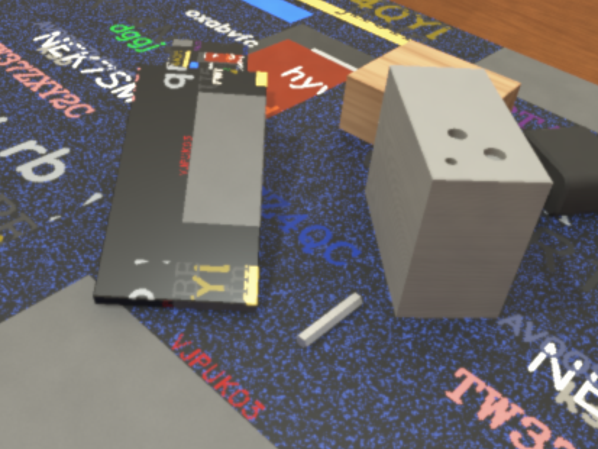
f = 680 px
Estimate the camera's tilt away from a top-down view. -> about 50°
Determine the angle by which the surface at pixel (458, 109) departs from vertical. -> about 90°
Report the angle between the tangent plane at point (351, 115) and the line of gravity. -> about 0°
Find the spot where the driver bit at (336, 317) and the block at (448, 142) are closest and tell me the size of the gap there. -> about 1.3 cm
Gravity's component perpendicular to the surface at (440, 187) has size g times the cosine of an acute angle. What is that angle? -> about 89°
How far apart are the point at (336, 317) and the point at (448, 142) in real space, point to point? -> about 7.6 cm
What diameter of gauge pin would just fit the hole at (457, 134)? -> about 0.7 cm
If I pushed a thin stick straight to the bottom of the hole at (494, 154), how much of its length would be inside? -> about 0.3 cm
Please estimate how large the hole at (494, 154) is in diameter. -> about 0.8 cm
